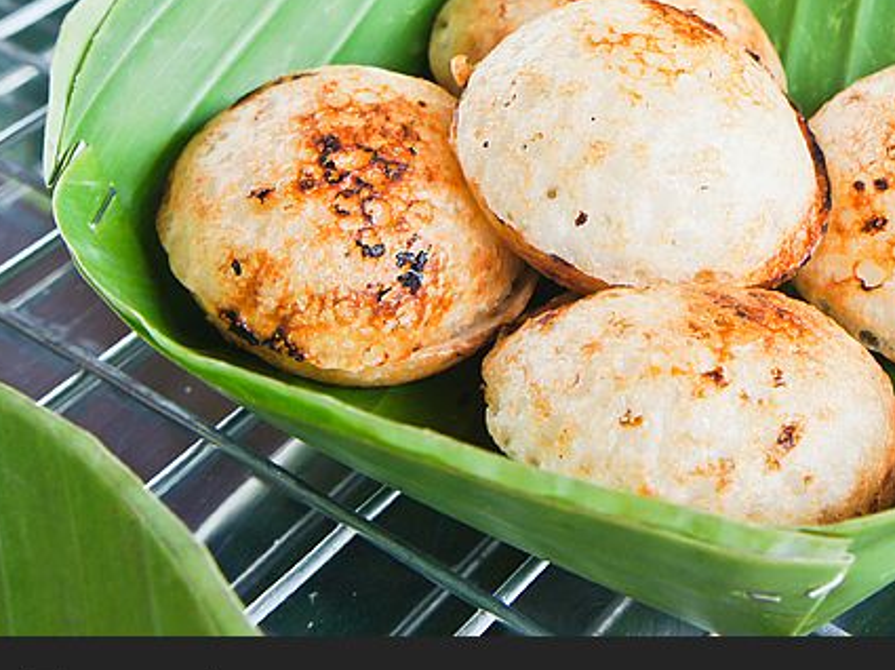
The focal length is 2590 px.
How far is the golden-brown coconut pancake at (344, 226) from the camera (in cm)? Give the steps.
Edges: (264, 83), (404, 385)
Physical size ≈ 3.9 cm
Size in pixels = sqrt((404 - 264)^2 + (385 - 83)^2) = 333 px
Distance = focal length * physical size / size in pixels = 2590 * 3.9 / 333 = 30.3 cm
